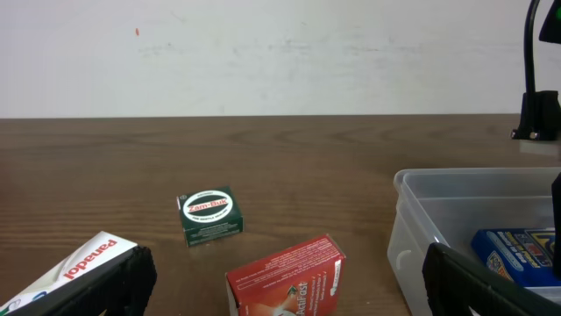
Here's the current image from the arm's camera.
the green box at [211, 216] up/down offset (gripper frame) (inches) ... down by 4.8
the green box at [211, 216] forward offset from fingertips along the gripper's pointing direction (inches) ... 7.2
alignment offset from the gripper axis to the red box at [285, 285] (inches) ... right by 0.1 / down by 3.6
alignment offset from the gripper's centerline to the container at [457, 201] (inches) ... right by 7.1 / down by 3.8
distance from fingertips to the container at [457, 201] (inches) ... 10.5
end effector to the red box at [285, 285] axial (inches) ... 2.6
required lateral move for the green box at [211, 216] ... left
